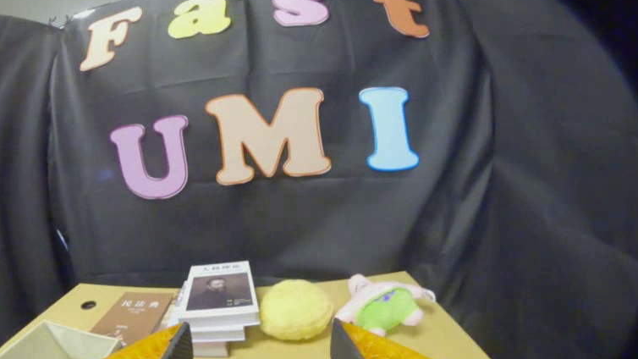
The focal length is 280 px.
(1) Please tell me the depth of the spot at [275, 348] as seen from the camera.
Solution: 18.8 in
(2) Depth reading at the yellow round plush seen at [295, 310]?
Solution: 20.1 in
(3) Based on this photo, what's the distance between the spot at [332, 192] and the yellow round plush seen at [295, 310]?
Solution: 18.7 in
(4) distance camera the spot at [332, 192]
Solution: 35.5 in
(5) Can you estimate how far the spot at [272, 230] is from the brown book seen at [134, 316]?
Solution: 21.2 in
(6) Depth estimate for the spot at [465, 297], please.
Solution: 36.0 in
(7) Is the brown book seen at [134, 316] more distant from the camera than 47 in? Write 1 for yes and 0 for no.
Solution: 0
